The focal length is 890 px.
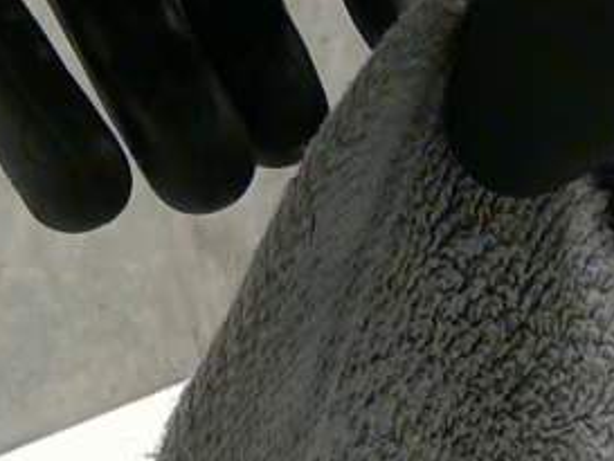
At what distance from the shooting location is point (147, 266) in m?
0.726

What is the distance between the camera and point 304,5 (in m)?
0.747

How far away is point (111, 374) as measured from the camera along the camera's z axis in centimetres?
73.2

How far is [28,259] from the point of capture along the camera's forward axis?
68.3 centimetres
